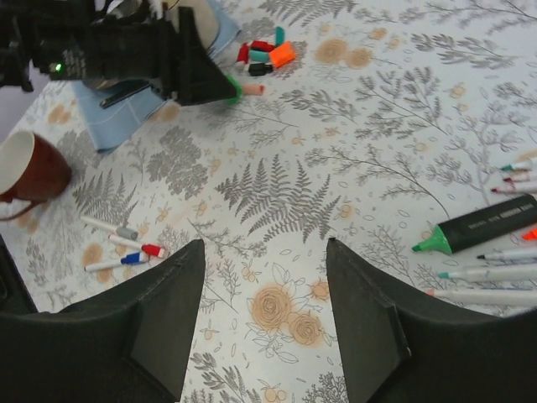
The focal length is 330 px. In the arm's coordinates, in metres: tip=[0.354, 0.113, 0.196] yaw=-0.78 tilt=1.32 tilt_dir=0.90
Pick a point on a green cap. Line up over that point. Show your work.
Green cap: at (437, 243)
Where the gripper would land: (344, 301)
Gap right in the picture ≈ 0.084 m
Gap up in the picture ≈ 0.041 m
Picture right, in the arm's axes = (cos(yaw), sin(yaw)) = (cos(-0.78), sin(-0.78)) = (0.711, -0.703)
Picture up, in the arm's axes = (-sin(yaw), cos(yaw)) = (0.703, 0.711)
Move = gap right × picture right + gap up × picture up = 0.084 × (0.711, -0.703) + 0.041 × (0.703, 0.711) = (0.089, -0.030) m
Goal = tip + move = (0.354, 0.113) + (0.089, -0.030) = (0.443, 0.083) m
Length of the move = √(0.089² + (-0.030)²) = 0.094 m
Lined up to begin with (within 0.02 m)? 0.094 ≥ 0.02, so no
